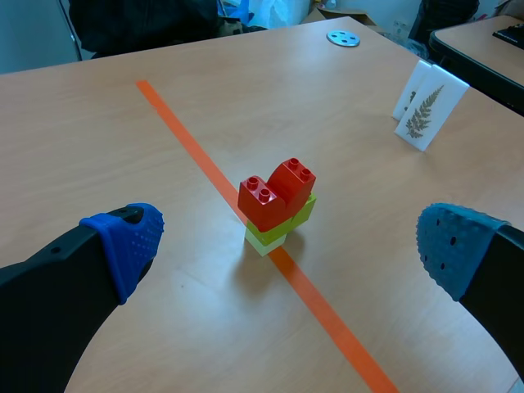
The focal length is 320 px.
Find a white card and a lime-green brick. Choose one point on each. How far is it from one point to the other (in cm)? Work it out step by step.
White card: at (440, 92), depth ≈ 44.2 cm
Lime-green brick: at (303, 216), depth ≈ 33.6 cm
Difference in the image plane ≈ 26.4 cm
Depth difference = 44.2 - 33.6 = 10.6 cm
Distance = √(difference in the image plane² + depth difference²) = √(26.4² + 10.6²) = 28.4 cm
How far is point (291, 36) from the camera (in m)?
0.651
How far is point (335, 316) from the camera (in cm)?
30.8
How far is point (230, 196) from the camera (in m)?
0.380
